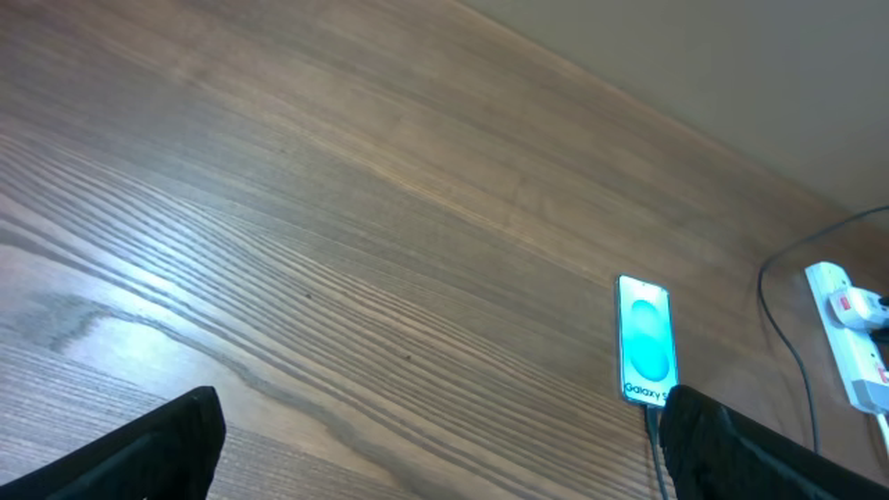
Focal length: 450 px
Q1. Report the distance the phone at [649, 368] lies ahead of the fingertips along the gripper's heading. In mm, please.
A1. 303 mm.

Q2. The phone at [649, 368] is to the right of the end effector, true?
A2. Yes.

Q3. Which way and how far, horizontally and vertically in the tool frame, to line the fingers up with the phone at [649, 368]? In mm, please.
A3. 216 mm to the right and 250 mm down.

